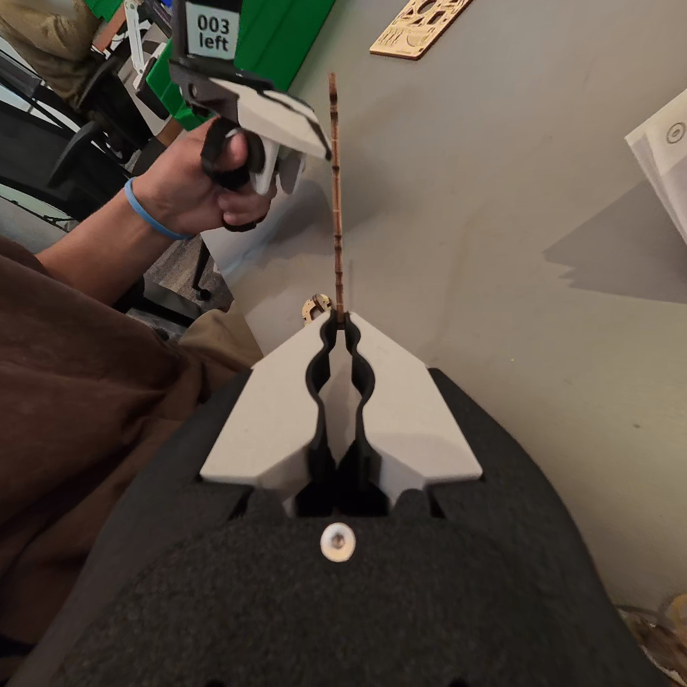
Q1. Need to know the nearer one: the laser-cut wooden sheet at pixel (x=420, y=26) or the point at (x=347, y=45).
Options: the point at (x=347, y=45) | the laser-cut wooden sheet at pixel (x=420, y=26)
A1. the laser-cut wooden sheet at pixel (x=420, y=26)

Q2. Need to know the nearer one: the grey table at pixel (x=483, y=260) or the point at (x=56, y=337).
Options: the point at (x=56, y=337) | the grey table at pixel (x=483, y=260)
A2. the grey table at pixel (x=483, y=260)

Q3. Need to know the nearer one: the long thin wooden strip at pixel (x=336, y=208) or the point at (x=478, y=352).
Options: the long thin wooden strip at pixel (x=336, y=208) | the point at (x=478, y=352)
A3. the long thin wooden strip at pixel (x=336, y=208)

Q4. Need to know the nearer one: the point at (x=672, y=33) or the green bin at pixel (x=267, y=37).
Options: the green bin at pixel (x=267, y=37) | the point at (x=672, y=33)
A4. the point at (x=672, y=33)

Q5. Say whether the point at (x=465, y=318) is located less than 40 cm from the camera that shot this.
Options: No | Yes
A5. Yes

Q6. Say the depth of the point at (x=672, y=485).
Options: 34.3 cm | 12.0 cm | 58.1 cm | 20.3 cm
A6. 12.0 cm

